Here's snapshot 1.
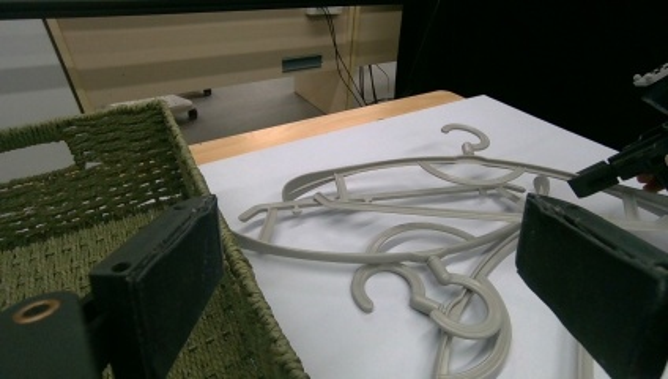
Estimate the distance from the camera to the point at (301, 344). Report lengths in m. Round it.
0.26
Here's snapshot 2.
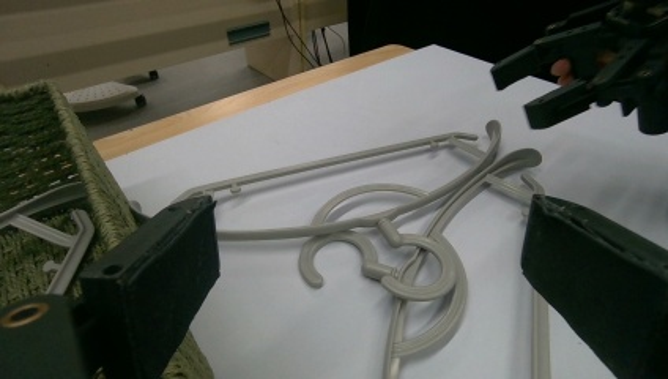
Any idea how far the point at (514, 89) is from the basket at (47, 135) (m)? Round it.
0.59
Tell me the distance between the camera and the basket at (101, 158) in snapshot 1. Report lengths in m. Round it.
0.32
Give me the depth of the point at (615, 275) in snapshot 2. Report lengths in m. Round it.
0.07
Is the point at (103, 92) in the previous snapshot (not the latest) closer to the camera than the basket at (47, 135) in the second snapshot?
nope
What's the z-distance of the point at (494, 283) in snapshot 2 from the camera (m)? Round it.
0.27
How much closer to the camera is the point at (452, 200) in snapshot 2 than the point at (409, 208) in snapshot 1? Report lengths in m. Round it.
0.06
